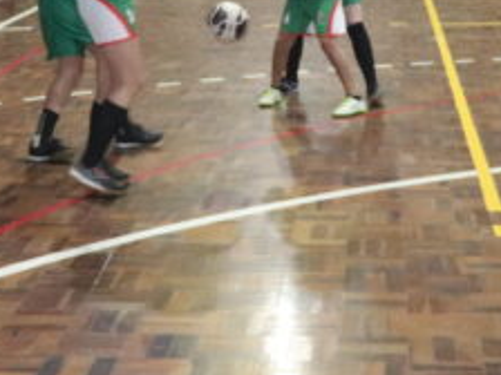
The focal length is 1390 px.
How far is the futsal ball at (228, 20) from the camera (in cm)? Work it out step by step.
Edge pixels: (207, 20), (249, 20)
Actual size ~ 25.5 cm
Apparent size = 249 - 207 = 42 px
Distance from the camera = focal length * actual size / apparent size = 1390 * 25.5 / 42 = 843.9 cm
